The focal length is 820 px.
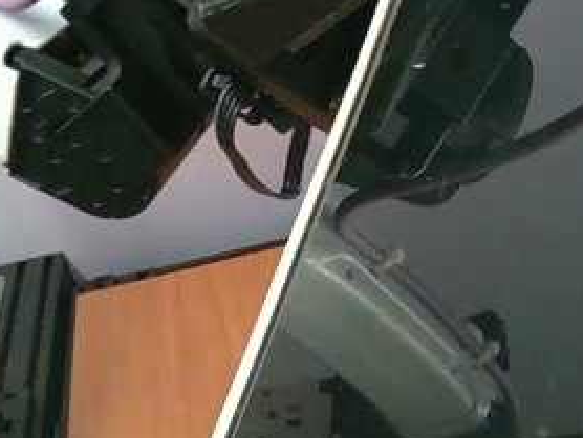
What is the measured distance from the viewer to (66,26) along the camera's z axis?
12.12 inches

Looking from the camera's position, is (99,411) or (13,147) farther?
(99,411)

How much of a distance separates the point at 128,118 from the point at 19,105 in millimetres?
48

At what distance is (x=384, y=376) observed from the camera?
0.270 ft

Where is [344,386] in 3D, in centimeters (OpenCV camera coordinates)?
(0.6, 1.8, 8.7)

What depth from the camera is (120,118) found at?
29.7 centimetres

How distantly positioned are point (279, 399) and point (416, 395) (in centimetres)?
2.4

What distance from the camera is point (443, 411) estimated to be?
0.071 meters

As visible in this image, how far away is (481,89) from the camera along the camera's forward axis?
0.107 m

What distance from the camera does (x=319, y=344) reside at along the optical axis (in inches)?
3.80

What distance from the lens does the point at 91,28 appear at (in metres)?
0.292

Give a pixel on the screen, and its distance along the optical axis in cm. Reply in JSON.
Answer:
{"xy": [577, 145], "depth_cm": 8.1}

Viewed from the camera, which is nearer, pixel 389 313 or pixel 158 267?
pixel 389 313

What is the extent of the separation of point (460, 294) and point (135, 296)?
2.309ft

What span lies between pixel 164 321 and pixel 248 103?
1.622 ft

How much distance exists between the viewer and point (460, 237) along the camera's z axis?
89 millimetres

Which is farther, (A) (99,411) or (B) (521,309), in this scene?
(A) (99,411)

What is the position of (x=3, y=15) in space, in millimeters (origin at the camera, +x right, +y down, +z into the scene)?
(-112, -79, 313)
